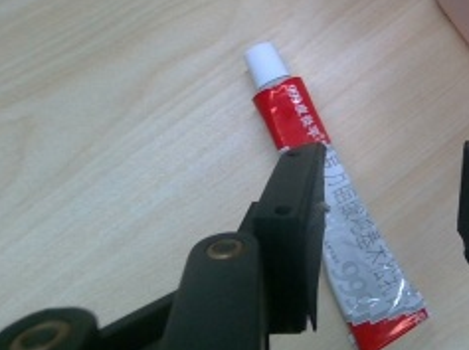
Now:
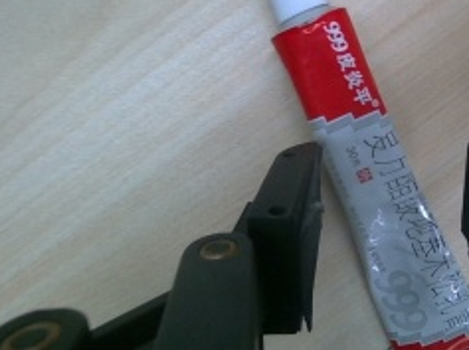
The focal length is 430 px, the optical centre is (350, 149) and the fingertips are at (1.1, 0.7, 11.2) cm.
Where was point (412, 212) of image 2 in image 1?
[354, 213]
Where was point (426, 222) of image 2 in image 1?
[364, 220]
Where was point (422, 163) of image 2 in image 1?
[364, 184]
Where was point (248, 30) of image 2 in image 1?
[237, 97]
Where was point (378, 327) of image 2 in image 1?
[337, 311]
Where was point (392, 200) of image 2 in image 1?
[339, 204]
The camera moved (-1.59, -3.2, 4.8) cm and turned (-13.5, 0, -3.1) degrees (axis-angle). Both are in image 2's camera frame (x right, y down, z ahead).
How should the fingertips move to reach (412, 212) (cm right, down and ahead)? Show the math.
Same point in image 1: (354, 213)
Lens distortion: small
With the camera's turn undone = (354, 213) rotated by (13.5, 0, 3.1) degrees = (353, 111)
Shift in y = 111 - 212 = -101 px
Pixels from centre = 111 - 149 = -38 px
Depth = (focal length * move down - pixels from centre * move ahead) / shift = (430 * (-3.2) - (-38) * 4.8) / (-101) = (-1376 - (-182.4)) / (-101) = -1193.6 / (-101) = 11.8 cm
Right of the camera = (x - centre x) * depth / focal length = (412 - 350) * 11.8 / 430 = 1.7 cm
Down from the camera = (y - centre y) * depth / focal length = (212 - 149) * 11.8 / 430 = 1.7 cm
From the fingertips = (right, down, depth) - fingertips = (1.7, 1.7, 11.8) - (1.1, 0.7, 11.2) = (0.6, 1.0, 0.6) cm
Between the fingers? maybe
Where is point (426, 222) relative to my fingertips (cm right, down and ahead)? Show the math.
Same point in image 1: (364, 220)
Lens distortion: small
With the camera's turn undone = (364, 220) rotated by (13.5, 0, 3.1) degrees = (363, 119)
Shift in y = 119 - 222 = -103 px
Pixels from centre = 119 - 149 = -30 px
Depth = (focal length * move down - pixels from centre * move ahead) / shift = (430 * (-3.2) - (-30) * 4.8) / (-103) = (-1376 - (-144)) / (-103) = -1232 / (-103) = 12.0 cm
Right of the camera = (x - centre x) * depth / focal length = (426 - 350) * 12.0 / 430 = 2.1 cm
Down from the camera = (y - centre y) * depth / focal length = (222 - 149) * 12.0 / 430 = 2.0 cm
From the fingertips = (right, down, depth) - fingertips = (2.1, 2.0, 12.0) - (1.1, 0.7, 11.2) = (1.0, 1.3, 0.8) cm
Between the fingers? maybe
